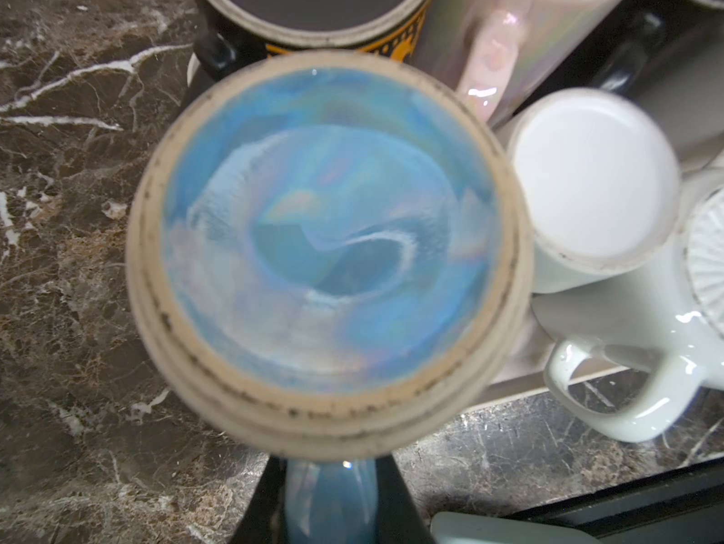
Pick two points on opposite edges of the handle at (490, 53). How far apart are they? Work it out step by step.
Real size ≈ 1.9 cm
Endpoints: (471, 46), (515, 62)
Apparent size = sqrt((515 - 471)^2 + (62 - 46)^2) = 47 px
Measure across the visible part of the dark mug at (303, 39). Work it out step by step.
Real size ≈ 8.5 cm
Endpoints: (197, 39), (417, 39)
Apparent size = 417 - 197 = 220 px
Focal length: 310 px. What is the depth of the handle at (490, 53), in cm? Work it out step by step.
Distance from the camera = focal length * real size / apparent size = 310 * 1.9 / 47 = 12.5 cm
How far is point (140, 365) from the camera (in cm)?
19.7
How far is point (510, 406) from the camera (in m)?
0.202
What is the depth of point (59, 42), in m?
0.224
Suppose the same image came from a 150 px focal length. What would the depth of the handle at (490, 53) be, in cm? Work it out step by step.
Distance from the camera = focal length * real size / apparent size = 150 * 1.9 / 47 = 6.1 cm
